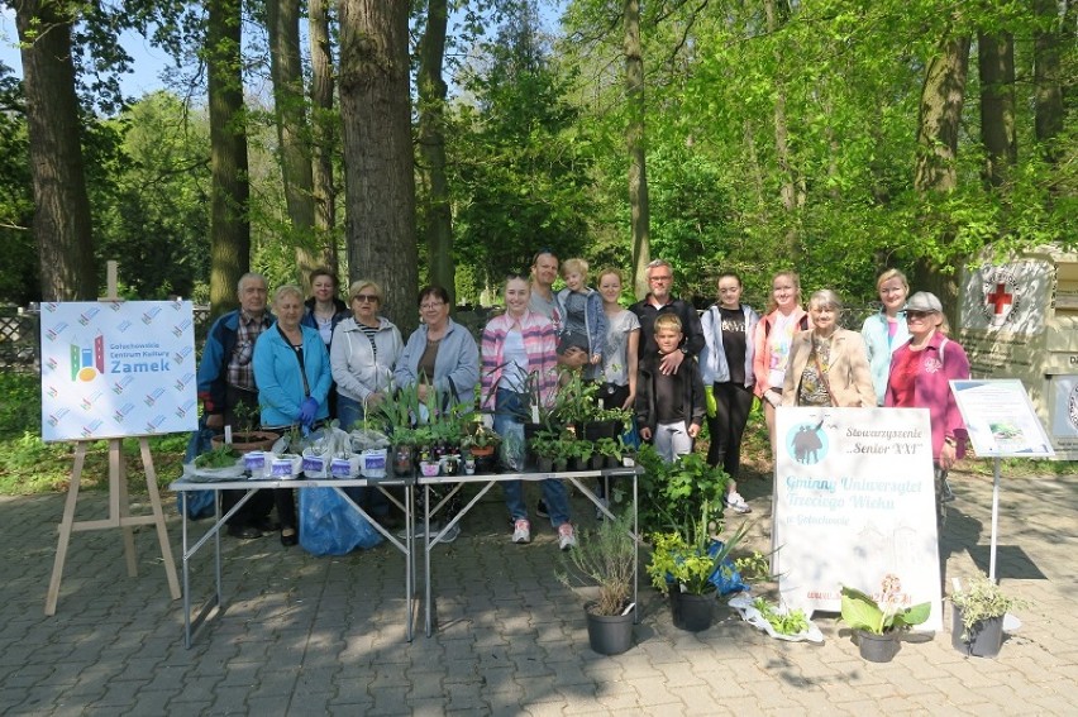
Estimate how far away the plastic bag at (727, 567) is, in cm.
427.0
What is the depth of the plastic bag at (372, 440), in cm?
416.4
